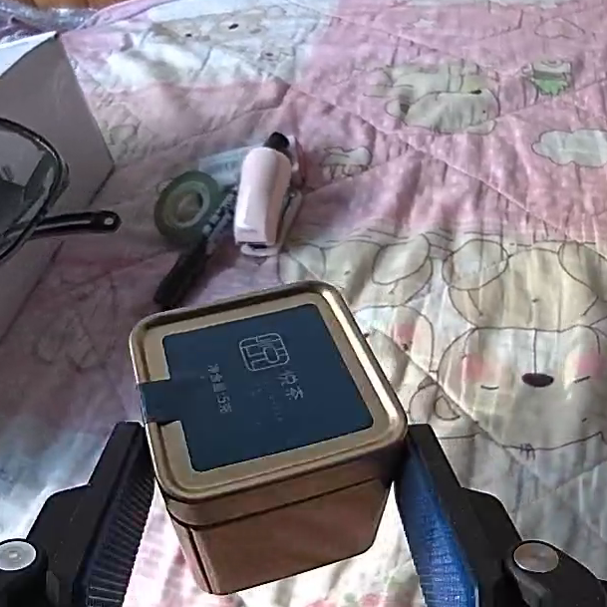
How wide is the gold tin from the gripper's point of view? About 0.047 metres
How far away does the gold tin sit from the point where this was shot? About 0.109 metres
